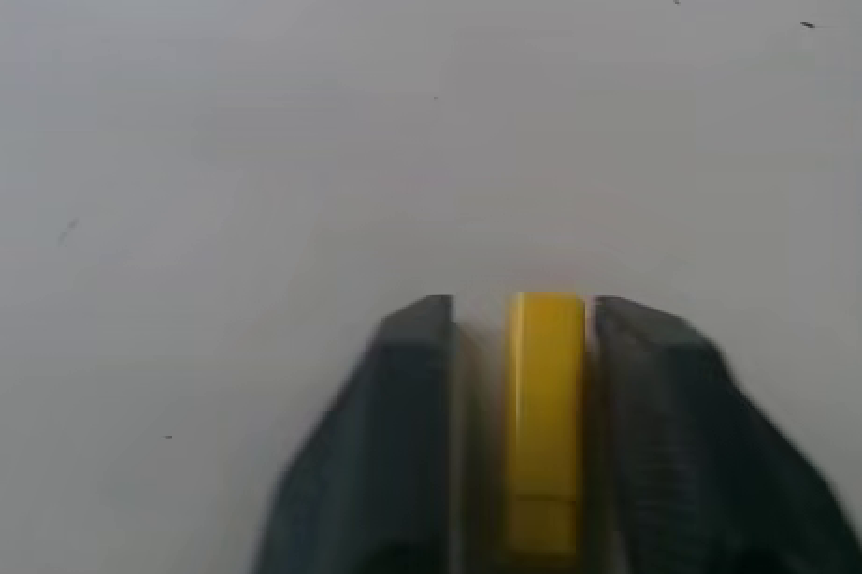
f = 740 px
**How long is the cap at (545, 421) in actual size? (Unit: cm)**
It's about 3.3 cm long.

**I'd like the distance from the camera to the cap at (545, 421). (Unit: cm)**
Close to 8.8 cm.

